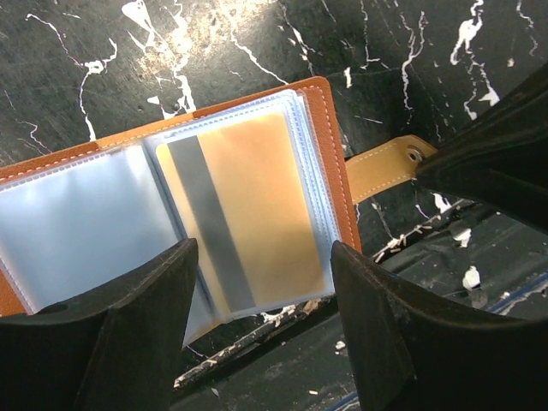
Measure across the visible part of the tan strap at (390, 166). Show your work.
True span ≈ 2.1 cm
Endpoints: (380, 145), (398, 183)
Span in the image = √((398 - 380)² + (183 - 145)²) = 42 px
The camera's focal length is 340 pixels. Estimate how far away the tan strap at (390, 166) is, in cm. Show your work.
Distance from the camera = focal length × true span / span in the image = 340 × 2.1 / 42 = 17.0 cm
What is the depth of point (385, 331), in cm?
8.2
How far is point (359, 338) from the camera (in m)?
0.10
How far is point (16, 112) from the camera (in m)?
0.14
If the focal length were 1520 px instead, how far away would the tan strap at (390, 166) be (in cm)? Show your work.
Distance from the camera = focal length × true span / span in the image = 1520 × 2.1 / 42 = 76.0 cm
